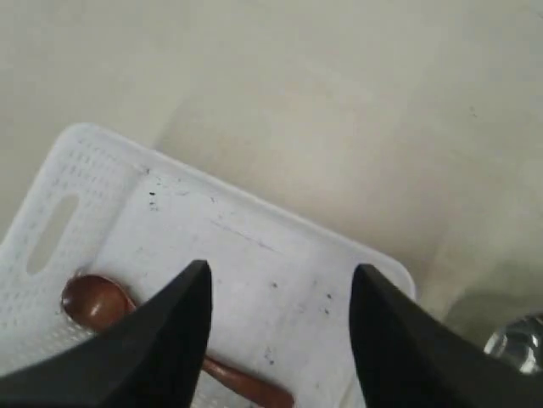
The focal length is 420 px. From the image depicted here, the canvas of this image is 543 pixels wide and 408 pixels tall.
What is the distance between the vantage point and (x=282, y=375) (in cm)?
29.6

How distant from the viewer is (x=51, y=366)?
6.4cm

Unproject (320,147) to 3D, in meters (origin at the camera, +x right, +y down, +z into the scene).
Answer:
(0.037, -0.030, 0.311)

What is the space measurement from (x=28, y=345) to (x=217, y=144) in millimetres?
188

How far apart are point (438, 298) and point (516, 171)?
10.5 cm

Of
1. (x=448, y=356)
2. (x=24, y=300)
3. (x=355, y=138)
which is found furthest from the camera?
(x=355, y=138)

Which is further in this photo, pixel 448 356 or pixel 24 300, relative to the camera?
pixel 24 300

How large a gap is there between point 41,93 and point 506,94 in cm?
36.3

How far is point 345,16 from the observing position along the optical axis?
0.323 metres

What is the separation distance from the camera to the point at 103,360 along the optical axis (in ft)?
0.218

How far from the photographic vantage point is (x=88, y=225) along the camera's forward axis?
0.303 m

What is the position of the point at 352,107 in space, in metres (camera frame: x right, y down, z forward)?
(0.061, -0.060, 0.313)

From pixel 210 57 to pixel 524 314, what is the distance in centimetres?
29.0

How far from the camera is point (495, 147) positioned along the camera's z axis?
11.88 inches

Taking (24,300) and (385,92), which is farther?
(385,92)

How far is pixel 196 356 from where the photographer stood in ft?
0.337

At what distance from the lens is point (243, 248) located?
30.8cm
